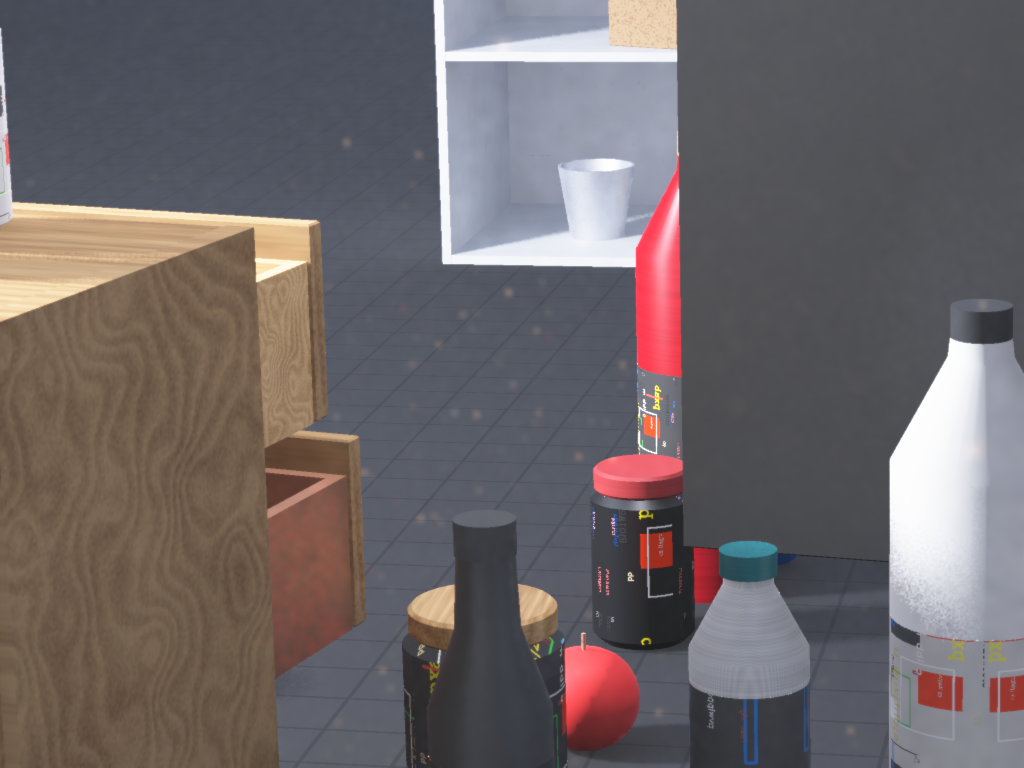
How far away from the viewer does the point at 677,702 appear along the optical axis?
188.9cm

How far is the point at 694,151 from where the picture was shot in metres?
1.679

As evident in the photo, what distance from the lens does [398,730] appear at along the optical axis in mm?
1854

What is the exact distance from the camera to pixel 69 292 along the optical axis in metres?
1.306

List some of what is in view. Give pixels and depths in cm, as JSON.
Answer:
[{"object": "jar", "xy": [640, 554], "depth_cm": 196.5}]

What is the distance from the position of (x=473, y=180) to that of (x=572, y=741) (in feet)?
5.133

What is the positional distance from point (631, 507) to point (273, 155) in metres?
2.009

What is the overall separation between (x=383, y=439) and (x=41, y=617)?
4.022 ft

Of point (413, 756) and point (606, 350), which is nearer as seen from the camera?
point (413, 756)

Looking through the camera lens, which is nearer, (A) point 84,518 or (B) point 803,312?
(A) point 84,518

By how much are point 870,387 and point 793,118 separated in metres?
0.151

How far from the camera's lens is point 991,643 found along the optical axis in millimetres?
1503

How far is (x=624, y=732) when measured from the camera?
1800mm

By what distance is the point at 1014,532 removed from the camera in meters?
1.491

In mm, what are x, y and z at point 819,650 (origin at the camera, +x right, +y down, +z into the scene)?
(195, 169, 1977)

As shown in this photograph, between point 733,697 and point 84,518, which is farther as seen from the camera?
point 733,697

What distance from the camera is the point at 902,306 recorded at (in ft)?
5.445

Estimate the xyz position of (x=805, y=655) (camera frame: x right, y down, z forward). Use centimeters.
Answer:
(15.0, 13.9, 159.7)
